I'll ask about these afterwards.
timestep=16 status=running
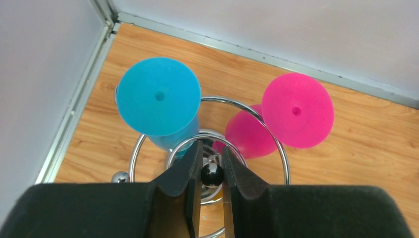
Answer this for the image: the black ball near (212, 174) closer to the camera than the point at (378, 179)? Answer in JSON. {"answer": true}
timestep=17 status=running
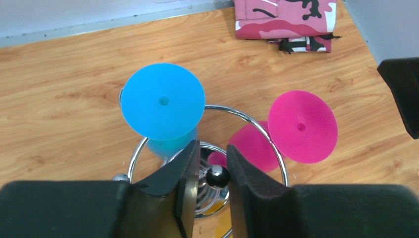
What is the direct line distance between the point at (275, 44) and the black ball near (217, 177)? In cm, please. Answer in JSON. {"answer_cm": 48.8}
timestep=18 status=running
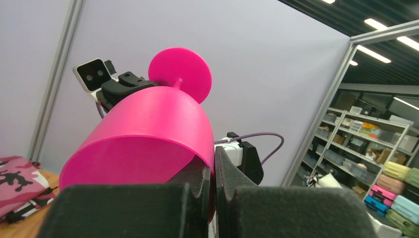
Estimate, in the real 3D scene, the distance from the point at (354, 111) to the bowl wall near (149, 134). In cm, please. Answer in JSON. {"answer_cm": 526.4}
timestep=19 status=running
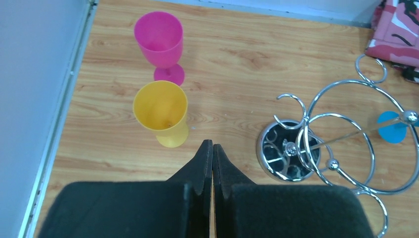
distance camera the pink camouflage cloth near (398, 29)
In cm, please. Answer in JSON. {"answer_cm": 54.6}
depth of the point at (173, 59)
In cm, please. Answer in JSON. {"answer_cm": 39.5}
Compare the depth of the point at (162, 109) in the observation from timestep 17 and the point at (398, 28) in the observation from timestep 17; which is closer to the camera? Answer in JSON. {"answer": "point at (162, 109) in the observation from timestep 17"}
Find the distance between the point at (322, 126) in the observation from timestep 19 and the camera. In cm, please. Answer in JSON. {"answer_cm": 52.0}
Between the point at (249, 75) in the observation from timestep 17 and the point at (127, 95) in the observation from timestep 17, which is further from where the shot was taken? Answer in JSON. {"answer": "point at (249, 75) in the observation from timestep 17"}
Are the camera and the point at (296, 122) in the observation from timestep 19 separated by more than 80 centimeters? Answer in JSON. {"answer": false}
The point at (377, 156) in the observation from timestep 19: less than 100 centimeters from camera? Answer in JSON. {"answer": true}
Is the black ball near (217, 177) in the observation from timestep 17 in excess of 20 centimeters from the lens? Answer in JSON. {"answer": false}
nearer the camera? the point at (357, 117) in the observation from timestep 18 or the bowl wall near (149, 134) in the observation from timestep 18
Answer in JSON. {"answer": "bowl wall near (149, 134) in the observation from timestep 18"}
